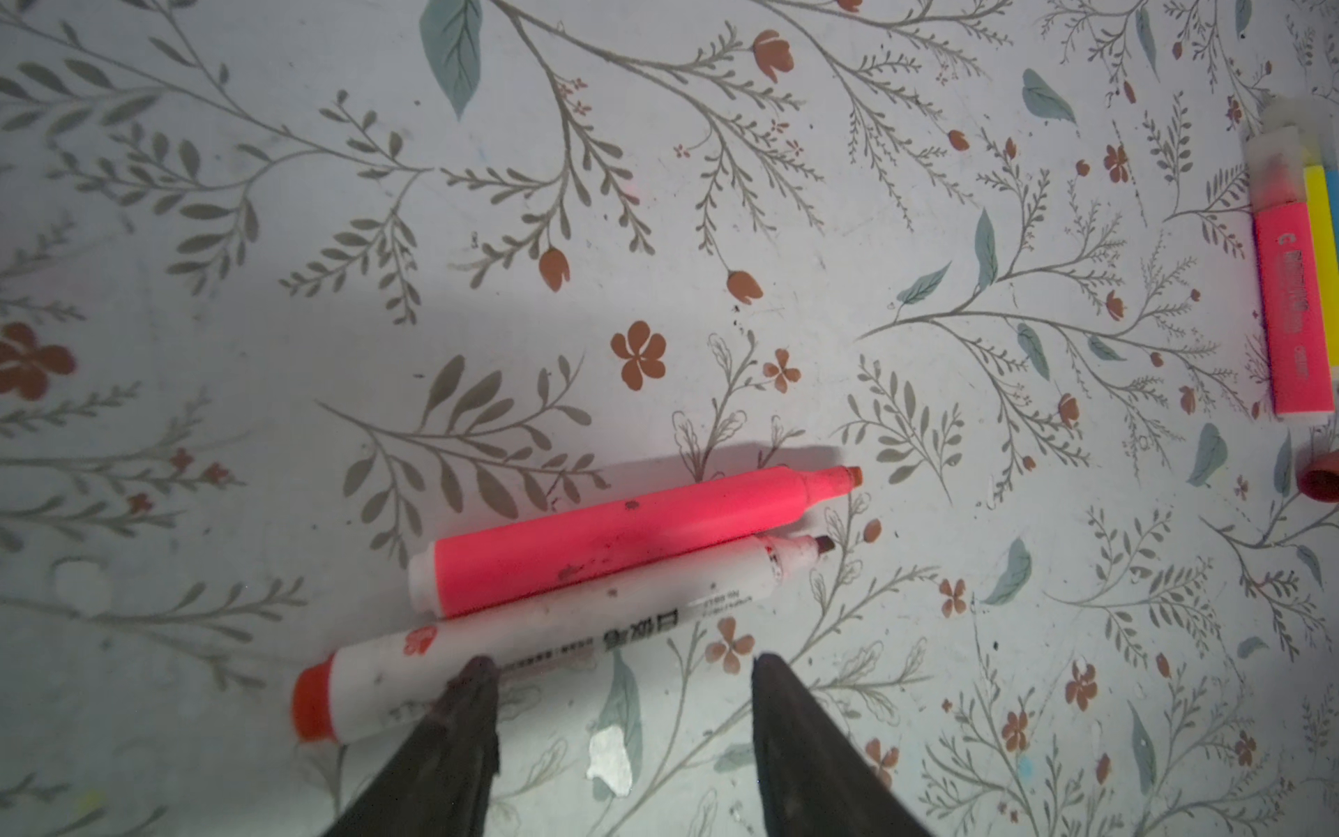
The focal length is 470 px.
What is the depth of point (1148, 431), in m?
0.193
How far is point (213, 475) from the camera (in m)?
0.099
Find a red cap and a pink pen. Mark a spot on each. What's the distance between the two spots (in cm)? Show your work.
Red cap: pixel (314, 727), depth ≈ 9.2 cm
Pink pen: pixel (490, 568), depth ≈ 10.2 cm
Offset across the image ≈ 4.1 cm
Depth offset = 10.2 − 9.2 = 1.0 cm
Distance = √(offset across the image² + depth offset²) = √(4.1² + 1.0²) = 4.2 cm
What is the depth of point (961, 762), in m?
0.151
